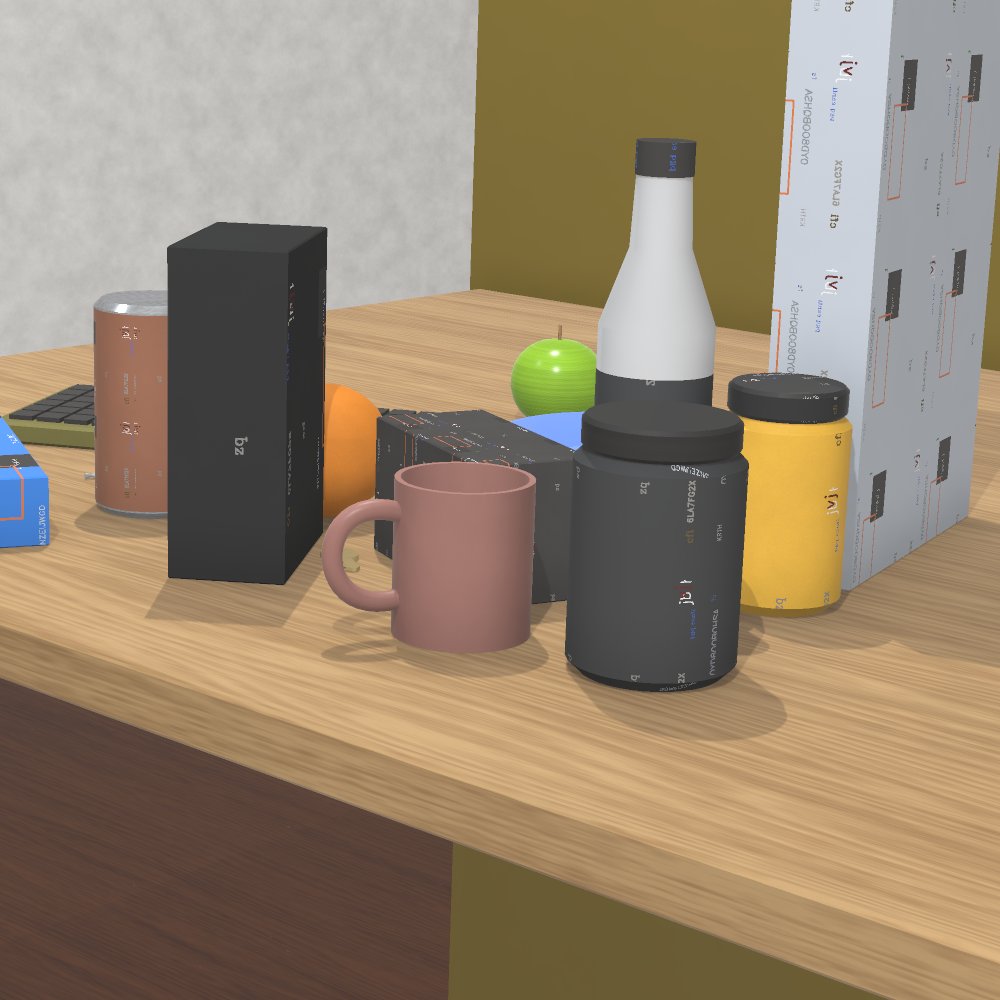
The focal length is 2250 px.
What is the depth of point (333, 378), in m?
1.71
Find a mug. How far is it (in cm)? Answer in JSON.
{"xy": [449, 556], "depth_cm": 104.3}
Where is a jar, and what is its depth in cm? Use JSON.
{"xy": [656, 545], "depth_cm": 98.5}
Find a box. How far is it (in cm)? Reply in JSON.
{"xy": [245, 400], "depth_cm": 113.3}
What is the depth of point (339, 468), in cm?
125.3
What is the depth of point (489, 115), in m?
2.13
